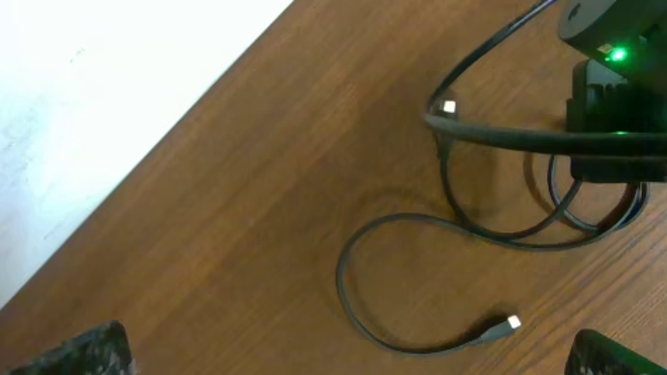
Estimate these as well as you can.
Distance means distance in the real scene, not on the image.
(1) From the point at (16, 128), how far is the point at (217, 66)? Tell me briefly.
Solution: Around 19.1 centimetres.
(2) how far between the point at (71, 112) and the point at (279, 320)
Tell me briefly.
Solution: Close to 26.3 centimetres.
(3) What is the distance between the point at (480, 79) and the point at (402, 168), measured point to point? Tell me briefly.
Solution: They're about 11.1 centimetres apart.
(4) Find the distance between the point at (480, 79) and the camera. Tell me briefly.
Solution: 42.3 centimetres.
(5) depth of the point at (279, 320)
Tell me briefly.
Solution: 44.0 centimetres from the camera.
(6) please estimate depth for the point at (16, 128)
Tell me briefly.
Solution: Maybe 38.1 centimetres.
